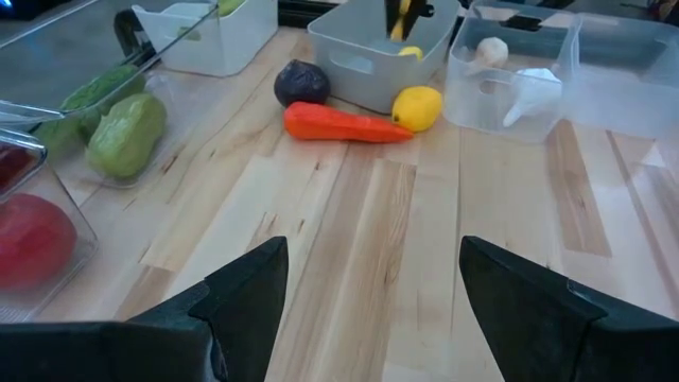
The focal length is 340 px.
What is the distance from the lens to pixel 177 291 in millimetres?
271

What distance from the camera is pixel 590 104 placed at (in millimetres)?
398

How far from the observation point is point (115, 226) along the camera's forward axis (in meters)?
0.31

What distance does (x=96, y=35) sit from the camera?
432mm

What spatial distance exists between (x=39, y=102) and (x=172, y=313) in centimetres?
45.8

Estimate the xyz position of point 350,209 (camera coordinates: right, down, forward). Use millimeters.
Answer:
(7, 14, 327)

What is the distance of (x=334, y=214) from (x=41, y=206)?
0.23 metres

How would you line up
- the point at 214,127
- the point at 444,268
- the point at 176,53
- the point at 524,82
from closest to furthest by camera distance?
the point at 444,268
the point at 524,82
the point at 214,127
the point at 176,53

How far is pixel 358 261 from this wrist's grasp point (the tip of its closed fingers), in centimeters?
18.5

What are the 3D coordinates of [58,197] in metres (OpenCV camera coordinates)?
(-0.219, 0.002, 0.262)

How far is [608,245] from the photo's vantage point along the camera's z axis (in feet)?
0.99

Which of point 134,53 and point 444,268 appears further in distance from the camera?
point 134,53

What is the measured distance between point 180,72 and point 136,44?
0.260ft

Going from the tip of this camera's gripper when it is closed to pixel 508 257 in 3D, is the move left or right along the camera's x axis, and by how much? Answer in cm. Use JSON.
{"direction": "right", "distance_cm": 3.2}

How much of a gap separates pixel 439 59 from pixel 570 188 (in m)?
0.23

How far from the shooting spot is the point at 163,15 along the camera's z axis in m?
0.44

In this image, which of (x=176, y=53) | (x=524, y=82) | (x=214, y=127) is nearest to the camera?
(x=524, y=82)

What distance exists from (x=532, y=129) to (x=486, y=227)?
0.498ft

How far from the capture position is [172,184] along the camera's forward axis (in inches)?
13.69

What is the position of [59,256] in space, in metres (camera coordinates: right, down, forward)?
(-0.219, 0.048, 0.263)

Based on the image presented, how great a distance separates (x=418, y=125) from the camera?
38.5cm

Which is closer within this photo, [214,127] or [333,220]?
[333,220]

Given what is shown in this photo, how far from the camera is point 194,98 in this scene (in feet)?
1.48

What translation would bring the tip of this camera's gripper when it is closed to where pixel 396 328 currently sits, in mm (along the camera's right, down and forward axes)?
(29, 80, 144)

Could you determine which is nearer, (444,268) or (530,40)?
(444,268)

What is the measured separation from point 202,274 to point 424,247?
7.45 inches

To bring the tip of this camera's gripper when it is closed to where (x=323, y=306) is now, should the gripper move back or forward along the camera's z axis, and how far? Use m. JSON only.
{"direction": "forward", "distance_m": 0.155}
